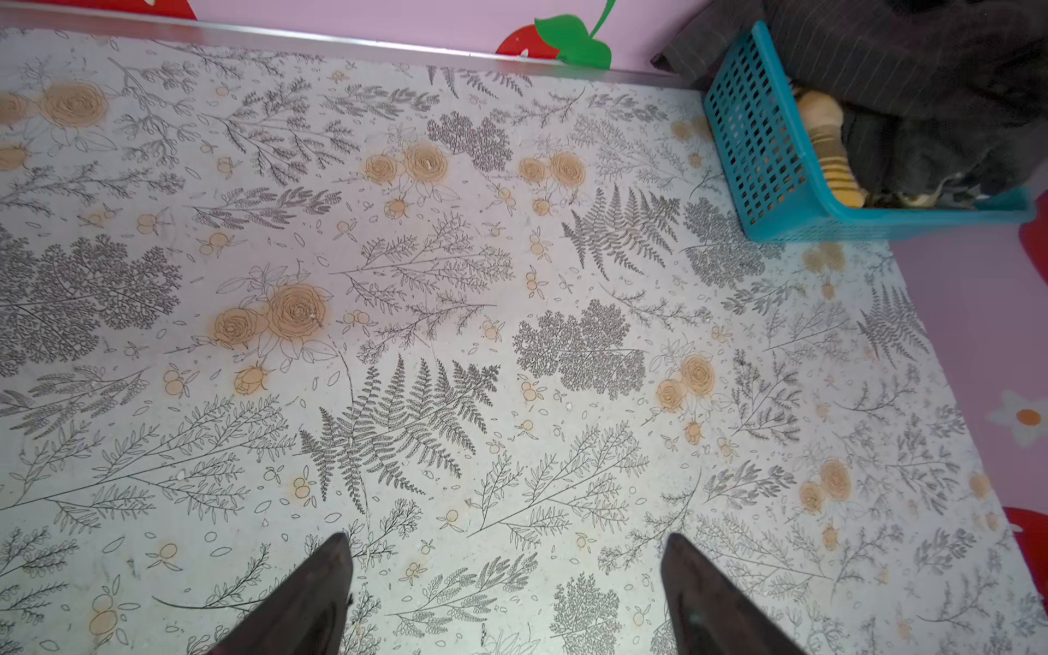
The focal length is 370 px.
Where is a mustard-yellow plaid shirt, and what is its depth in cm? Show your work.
Pixel: (827, 148)
Opposite edges: (813, 89), (855, 208)
Span in the image = √((855 - 813)² + (208 - 89)²) = 126 px
Physical span ≈ 11.5 cm
Distance = focal length × physical span / span in the image = 370 × 11.5 / 126 = 33.8 cm
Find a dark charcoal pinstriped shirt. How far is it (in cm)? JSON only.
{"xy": [907, 61], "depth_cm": 32.2}
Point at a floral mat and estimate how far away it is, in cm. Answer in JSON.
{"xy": [511, 284], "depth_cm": 33.7}
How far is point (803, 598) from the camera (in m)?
0.34
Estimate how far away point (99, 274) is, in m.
0.26
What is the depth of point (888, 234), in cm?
45.6
